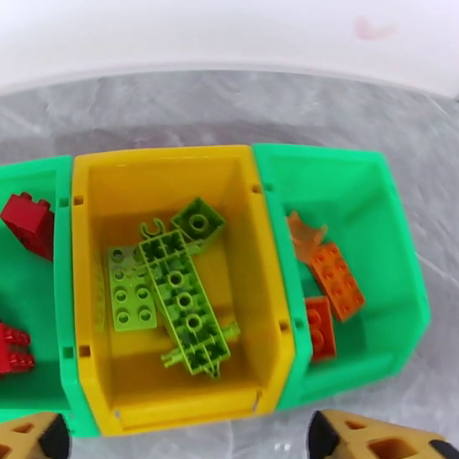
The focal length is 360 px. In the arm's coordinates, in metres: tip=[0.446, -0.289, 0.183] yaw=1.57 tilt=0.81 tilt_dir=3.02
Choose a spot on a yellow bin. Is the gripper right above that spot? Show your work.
Yellow bin: pixel (159, 169)
Spot straight below the gripper: (166, 397)
Gap right in the picture: about -0.010 m
Gap up in the picture: about 0.147 m
Picture right, in the arm's axes = (cos(yaw), sin(yaw)) = (cos(1.57), sin(1.57)) = (0.001, 1.000)
Picture up, in the arm's axes = (-sin(yaw), cos(yaw)) = (-1.000, 0.001)
Move = gap right * picture right + gap up * picture up = -0.010 * (0.001, 1.000) + 0.147 * (-1.000, 0.001) = (-0.147, -0.010) m
Goal = tip + move = (0.446, -0.289) + (-0.147, -0.010) = (0.299, -0.299) m
Length of the move = sqrt((-0.147)^2 + (-0.010)^2) = 0.147 m
Lined up (within 0.02 m)? 0.147 >= 0.02, so no
